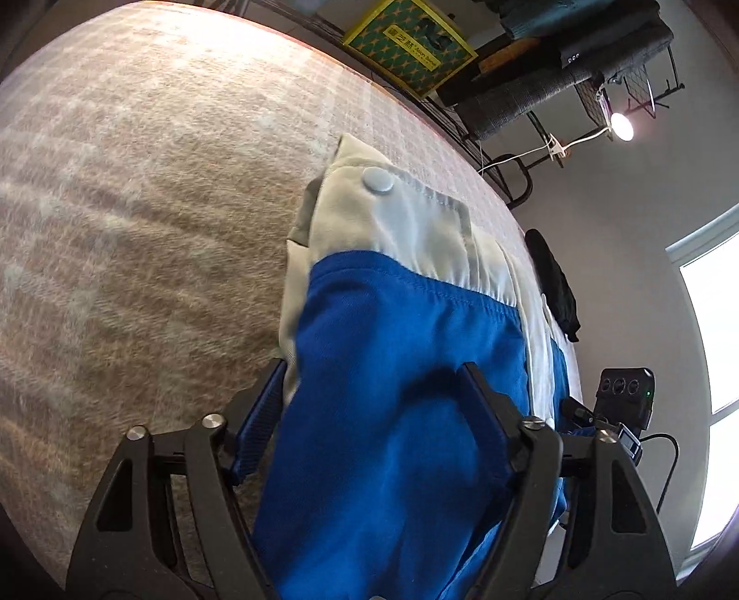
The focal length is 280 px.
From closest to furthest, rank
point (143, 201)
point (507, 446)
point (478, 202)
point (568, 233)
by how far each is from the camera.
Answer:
point (507, 446) < point (143, 201) < point (478, 202) < point (568, 233)

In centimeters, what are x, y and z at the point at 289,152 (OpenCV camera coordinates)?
(-6.4, -11.4, 20.5)

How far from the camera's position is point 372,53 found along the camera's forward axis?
0.65 metres

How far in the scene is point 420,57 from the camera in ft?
2.16

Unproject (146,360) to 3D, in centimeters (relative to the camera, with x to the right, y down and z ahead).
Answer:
(-10.4, 3.2, 10.1)

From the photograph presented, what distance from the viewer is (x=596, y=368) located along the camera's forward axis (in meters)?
1.02

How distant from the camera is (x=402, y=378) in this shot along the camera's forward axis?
0.11 m

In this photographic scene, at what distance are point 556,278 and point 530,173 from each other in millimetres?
1391

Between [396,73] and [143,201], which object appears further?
[396,73]

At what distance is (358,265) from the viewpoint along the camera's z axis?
0.399 feet

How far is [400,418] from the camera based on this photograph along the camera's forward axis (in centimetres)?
10.5

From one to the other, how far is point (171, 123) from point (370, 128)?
0.22 meters

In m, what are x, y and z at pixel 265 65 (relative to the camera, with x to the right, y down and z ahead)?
(-0.117, -0.259, 0.232)

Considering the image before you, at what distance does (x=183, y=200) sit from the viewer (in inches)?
5.43

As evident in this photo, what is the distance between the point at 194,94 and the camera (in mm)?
163

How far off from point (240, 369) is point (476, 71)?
1145mm

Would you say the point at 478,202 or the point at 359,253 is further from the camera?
the point at 478,202

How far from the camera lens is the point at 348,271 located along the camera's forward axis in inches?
4.71

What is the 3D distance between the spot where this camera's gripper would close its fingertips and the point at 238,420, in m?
0.07

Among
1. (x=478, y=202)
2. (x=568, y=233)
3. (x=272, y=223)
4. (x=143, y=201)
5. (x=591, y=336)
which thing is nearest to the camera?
(x=143, y=201)

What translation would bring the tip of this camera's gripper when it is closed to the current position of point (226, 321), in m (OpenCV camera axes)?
(-0.074, -0.020, 0.005)

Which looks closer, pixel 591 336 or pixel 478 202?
pixel 478 202

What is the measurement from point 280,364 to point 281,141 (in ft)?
0.61

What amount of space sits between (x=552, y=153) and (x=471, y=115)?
441 mm

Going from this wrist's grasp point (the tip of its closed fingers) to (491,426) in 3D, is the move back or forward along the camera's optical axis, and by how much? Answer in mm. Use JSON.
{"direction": "back", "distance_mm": 49}

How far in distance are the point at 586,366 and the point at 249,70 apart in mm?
1583

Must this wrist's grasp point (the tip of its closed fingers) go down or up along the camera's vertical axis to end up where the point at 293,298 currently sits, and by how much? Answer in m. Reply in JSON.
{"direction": "up", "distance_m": 0.032}
